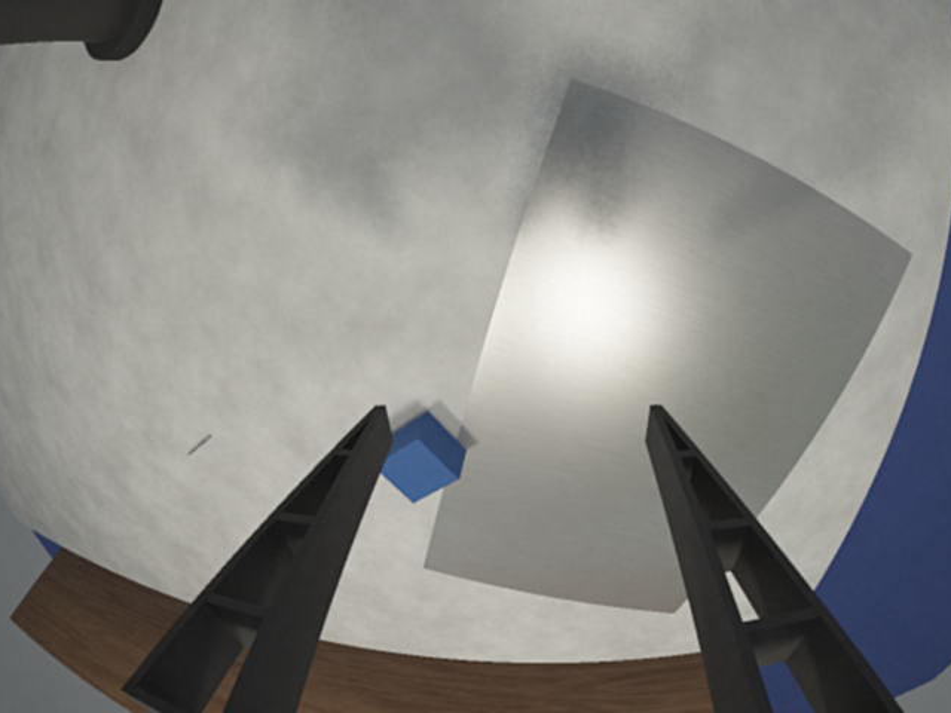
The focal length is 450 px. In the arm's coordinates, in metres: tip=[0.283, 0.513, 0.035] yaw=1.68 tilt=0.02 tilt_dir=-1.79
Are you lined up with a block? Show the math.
Block: pixel (424, 458)
Spot straight below the gripper: (529, 306)
Offset right in the image ≈ -0.071 m
Offset up in the image ≈ -0.092 m
Image right, in the arm's axes = (cos(yaw), sin(yaw)) = (cos(1.68), sin(1.68)) = (-0.109, 0.994)
Image up, in the arm's axes = (-sin(yaw), cos(yaw)) = (-0.994, -0.109)
Move = offset right × image right + offset up × image up = -0.071 × (-0.109, 0.994) + (-0.092) × (-0.994, -0.109) = (0.099, -0.061) m
Target = tip + move = (0.283, 0.513) + (0.099, -0.061) = (0.382, 0.452) m
Distance to move = √(0.099² + (-0.061)²) = 0.116 m
Lined up (within 0.02 m)? 0.116 ≥ 0.02, so no
